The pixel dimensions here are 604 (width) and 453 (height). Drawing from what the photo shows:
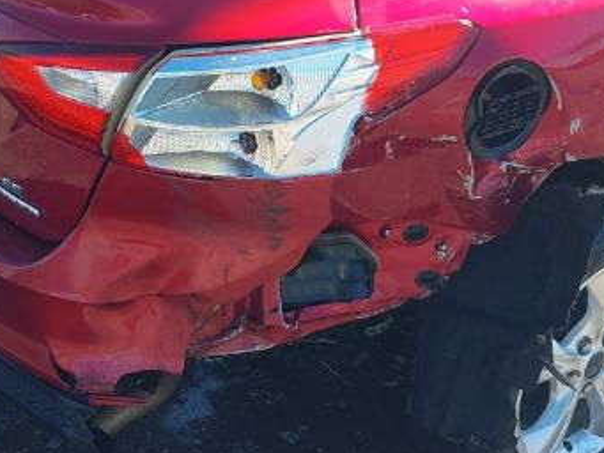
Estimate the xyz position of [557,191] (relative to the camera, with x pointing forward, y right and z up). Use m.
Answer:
(2.41, 0.51, 0.07)

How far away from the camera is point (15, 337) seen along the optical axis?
2.22 m

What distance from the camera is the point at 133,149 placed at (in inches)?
79.0

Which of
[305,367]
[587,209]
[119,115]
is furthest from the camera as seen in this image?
[305,367]

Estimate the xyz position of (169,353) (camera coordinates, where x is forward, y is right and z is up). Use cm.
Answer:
(213, -23, -22)

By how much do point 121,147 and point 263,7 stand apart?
12.9 inches

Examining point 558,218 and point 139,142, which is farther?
point 558,218

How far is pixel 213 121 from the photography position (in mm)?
1984

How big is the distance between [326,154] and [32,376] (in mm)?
680

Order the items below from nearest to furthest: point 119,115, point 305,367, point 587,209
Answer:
point 119,115 < point 587,209 < point 305,367

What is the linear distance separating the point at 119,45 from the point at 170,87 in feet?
0.36

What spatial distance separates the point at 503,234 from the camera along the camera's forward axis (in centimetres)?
241

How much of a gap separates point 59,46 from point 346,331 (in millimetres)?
920

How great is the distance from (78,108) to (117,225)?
8.2 inches

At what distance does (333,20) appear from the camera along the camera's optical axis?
6.64ft

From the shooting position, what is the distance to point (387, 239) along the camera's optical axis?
222cm

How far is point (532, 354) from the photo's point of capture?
97.5 inches

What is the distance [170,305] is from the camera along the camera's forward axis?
2120mm

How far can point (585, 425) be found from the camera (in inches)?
113

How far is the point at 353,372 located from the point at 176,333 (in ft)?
3.62

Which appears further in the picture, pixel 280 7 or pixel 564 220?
pixel 564 220

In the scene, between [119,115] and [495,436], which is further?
[495,436]

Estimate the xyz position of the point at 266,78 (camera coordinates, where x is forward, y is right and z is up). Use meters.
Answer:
(1.98, -0.06, 0.24)
